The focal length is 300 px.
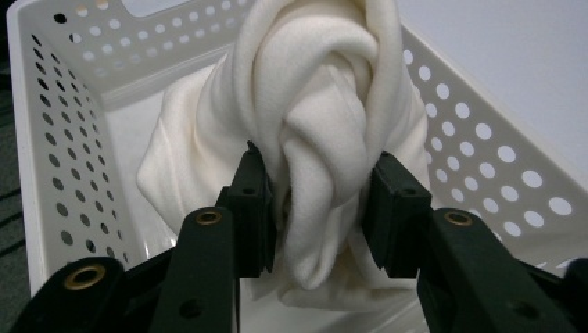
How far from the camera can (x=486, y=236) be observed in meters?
0.066

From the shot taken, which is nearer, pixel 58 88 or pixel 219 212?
pixel 219 212

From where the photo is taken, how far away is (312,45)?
7.5cm

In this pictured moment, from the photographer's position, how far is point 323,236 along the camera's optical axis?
9.3 centimetres

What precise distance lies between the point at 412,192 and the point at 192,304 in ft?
0.190

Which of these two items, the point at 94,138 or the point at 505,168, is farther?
the point at 94,138

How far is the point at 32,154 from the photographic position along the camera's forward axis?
14.1cm

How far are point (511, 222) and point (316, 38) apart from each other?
0.493 ft

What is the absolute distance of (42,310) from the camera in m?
0.050

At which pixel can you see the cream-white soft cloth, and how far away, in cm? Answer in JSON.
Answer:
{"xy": [312, 139], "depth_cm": 8.0}

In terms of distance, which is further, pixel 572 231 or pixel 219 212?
pixel 572 231

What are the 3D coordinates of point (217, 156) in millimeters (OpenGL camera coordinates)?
(-32, 4, -124)

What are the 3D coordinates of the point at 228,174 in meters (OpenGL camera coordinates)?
(-0.028, -0.003, -0.125)

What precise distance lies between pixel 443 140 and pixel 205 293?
16.9 centimetres

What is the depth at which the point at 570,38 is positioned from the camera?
270 millimetres

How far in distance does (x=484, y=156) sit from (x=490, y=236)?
0.108m

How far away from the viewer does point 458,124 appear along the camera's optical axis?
164 mm

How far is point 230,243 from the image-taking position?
0.064 meters
